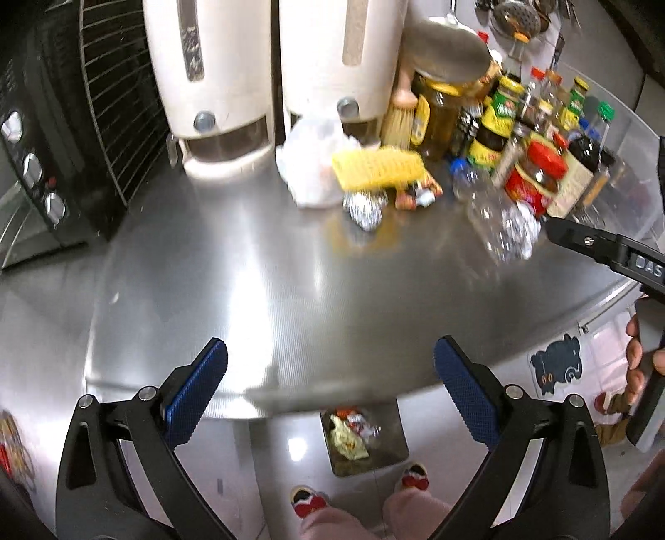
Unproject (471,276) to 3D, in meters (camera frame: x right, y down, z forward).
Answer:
(0.152, 0.009, 0.250)

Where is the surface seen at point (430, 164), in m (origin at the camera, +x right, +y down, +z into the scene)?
(0.159, -0.168, 0.372)

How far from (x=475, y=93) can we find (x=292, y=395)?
46.2 centimetres

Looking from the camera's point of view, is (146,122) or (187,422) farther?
(146,122)

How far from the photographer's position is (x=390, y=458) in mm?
508

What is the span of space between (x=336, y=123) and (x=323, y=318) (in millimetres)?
209

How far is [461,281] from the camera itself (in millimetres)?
245

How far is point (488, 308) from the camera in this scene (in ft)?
0.749

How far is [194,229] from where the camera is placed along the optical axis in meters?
0.267

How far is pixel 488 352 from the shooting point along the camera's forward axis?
0.661 feet

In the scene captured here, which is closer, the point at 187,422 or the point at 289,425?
the point at 187,422

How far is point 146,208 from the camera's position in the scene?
0.937ft

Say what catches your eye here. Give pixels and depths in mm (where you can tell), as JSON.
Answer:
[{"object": "steel counter", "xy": [258, 291], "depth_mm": 227}, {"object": "square bin", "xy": [366, 436], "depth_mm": 577}, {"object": "smaller foil ball", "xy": [365, 208], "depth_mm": 255}, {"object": "white plastic bag", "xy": [312, 166], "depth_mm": 251}, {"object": "black oven", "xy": [46, 137]}, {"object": "yellow packet", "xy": [378, 168], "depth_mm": 240}]

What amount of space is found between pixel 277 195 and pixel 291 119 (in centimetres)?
12.5

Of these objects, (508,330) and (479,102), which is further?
(479,102)

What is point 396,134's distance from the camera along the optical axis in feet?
1.208

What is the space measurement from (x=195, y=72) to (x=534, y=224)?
1.455ft

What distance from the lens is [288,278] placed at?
0.237 meters
